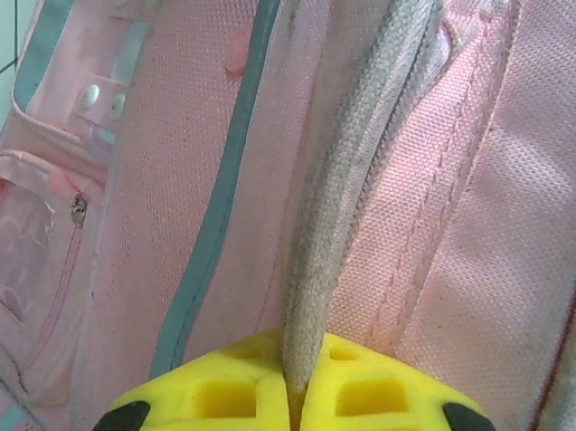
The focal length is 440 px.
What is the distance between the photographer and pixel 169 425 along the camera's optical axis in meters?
0.07

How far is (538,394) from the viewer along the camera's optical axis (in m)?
0.10

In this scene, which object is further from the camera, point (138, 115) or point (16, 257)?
point (16, 257)

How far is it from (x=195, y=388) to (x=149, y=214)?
10.1 centimetres

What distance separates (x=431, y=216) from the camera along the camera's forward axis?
0.12m

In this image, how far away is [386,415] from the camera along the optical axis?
7.0 centimetres

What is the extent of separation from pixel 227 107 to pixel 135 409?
10.2 cm

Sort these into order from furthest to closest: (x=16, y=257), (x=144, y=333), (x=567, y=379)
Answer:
(x=16, y=257) → (x=144, y=333) → (x=567, y=379)

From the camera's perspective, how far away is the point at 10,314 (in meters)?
0.27

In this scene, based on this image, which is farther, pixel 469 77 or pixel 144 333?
pixel 144 333

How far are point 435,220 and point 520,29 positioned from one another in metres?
0.06

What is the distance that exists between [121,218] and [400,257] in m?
0.12

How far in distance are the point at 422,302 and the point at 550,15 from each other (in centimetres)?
8.2

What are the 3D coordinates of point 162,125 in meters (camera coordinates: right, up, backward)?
(-0.048, 0.034, -0.166)

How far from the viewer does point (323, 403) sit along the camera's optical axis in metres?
0.07

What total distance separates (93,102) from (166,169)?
0.12 meters

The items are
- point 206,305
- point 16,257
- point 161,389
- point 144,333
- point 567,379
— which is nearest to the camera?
point 161,389

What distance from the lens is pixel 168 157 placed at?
0.16 meters

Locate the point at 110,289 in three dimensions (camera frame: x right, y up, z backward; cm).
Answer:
(-7.2, -3.0, -17.8)

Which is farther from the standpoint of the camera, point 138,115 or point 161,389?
point 138,115

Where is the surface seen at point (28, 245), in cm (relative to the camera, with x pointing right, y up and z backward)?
(-16.1, -1.8, -27.1)

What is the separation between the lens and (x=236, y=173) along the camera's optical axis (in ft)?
0.43

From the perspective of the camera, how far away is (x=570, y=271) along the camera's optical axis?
10.4 cm
